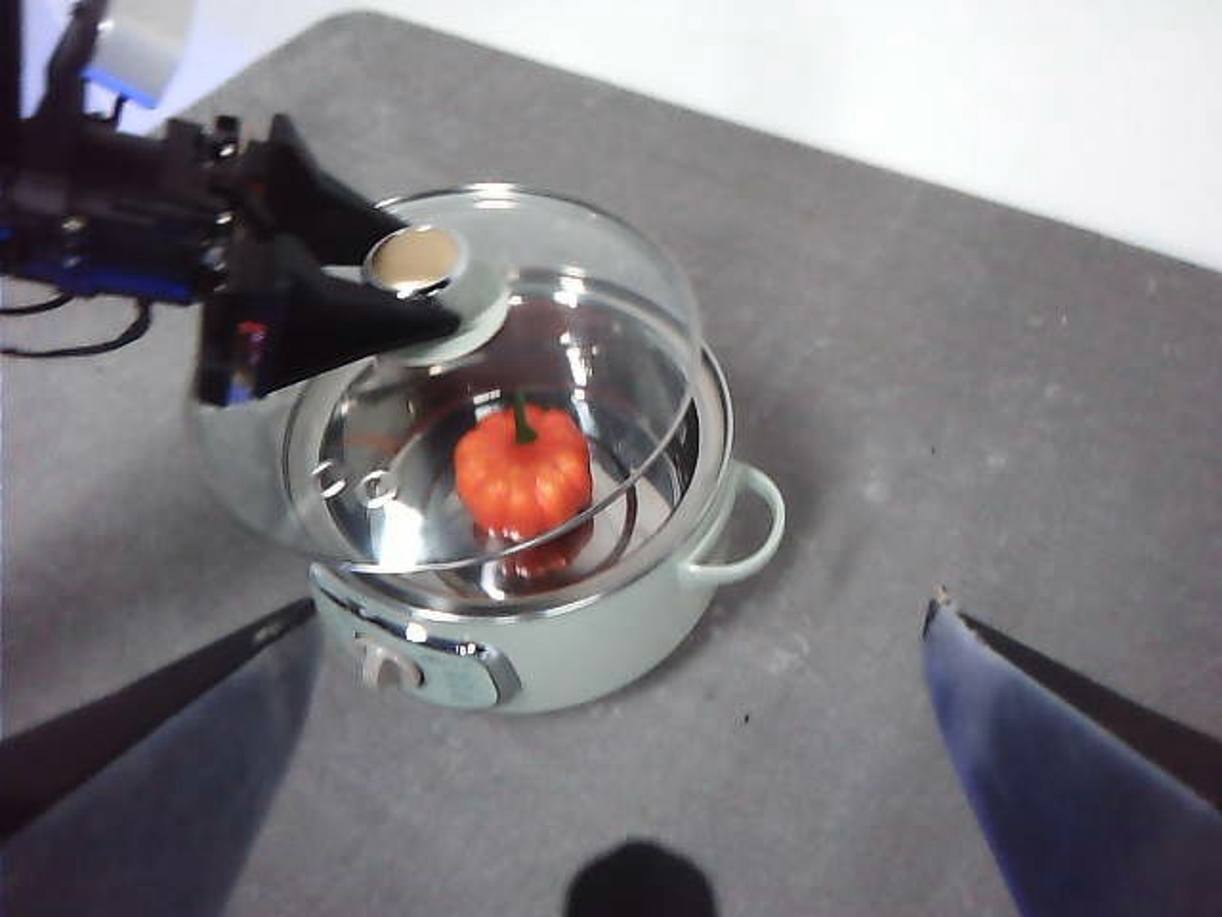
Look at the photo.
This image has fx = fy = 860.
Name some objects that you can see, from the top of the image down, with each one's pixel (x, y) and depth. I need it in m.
- light green electric pot: [564, 302]; 0.513 m
- orange pumpkin: [524, 470]; 0.467 m

